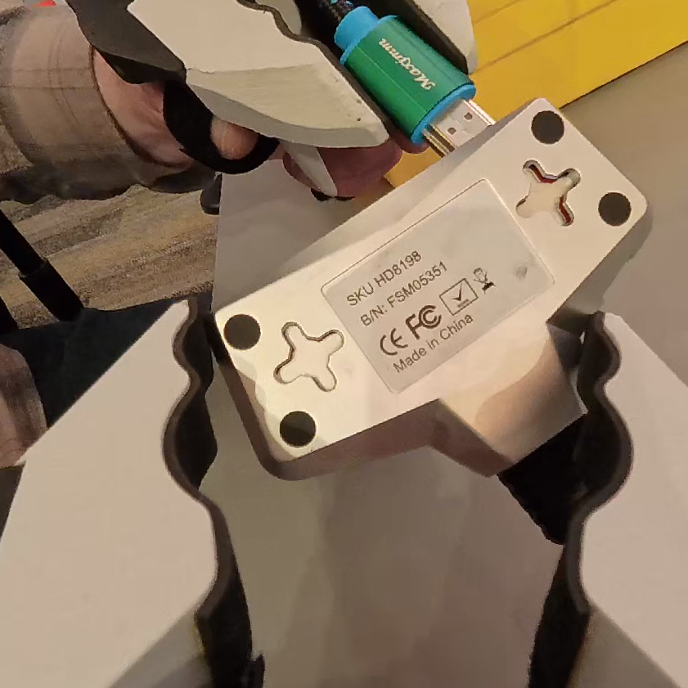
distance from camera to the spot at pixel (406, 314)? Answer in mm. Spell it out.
one hundred thirty-five millimetres

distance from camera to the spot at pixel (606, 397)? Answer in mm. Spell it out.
one hundred millimetres

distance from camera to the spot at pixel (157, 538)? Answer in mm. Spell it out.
eighty millimetres

